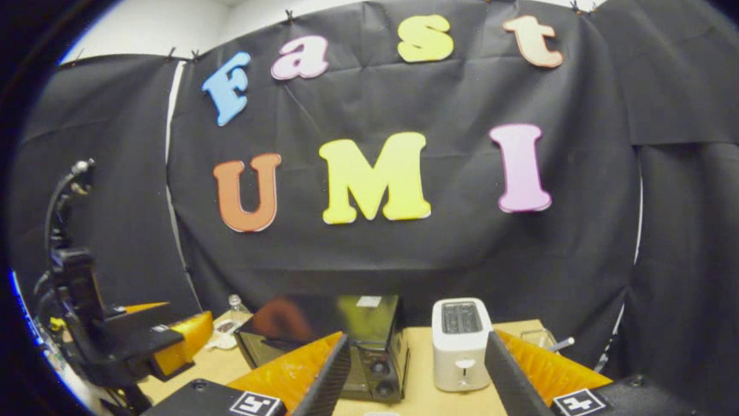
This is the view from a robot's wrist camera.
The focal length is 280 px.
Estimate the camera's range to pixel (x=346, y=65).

85.9 centimeters

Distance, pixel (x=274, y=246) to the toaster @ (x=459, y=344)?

74.3 centimeters

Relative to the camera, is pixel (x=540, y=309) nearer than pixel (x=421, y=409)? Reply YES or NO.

NO

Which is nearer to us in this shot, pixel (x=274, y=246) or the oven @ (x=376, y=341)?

The oven @ (x=376, y=341)

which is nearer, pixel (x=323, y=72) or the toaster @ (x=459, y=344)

The toaster @ (x=459, y=344)

